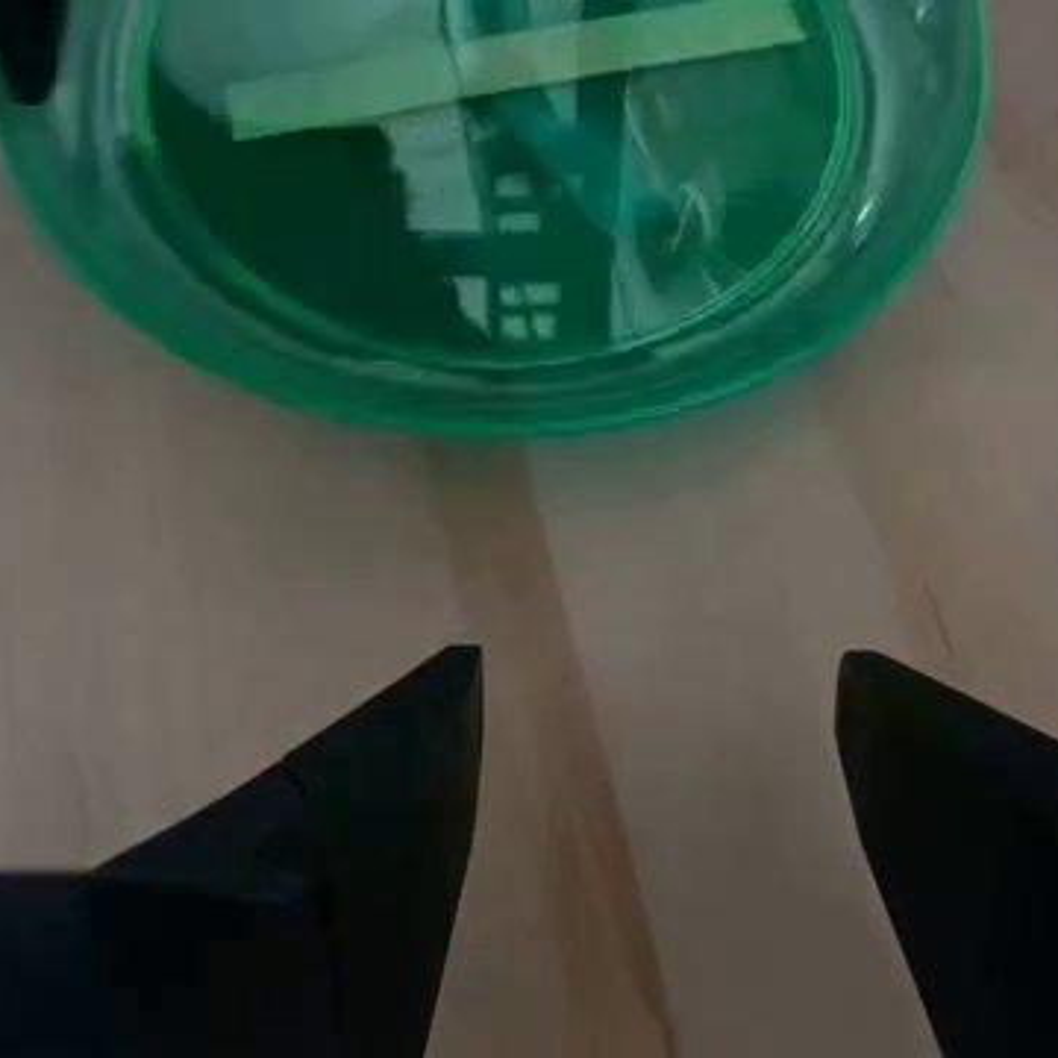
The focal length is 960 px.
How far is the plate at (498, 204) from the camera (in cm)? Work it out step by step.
Physical size: about 12.7 cm
Opposite edges: (33, 217), (947, 217)
Size in the image = 947 - 33 = 914 px
Depth = focal length * physical size / size in the image = 960 * 12.7 / 914 = 13.3 cm
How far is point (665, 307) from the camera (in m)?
0.134
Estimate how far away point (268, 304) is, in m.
0.130
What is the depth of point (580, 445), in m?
0.135
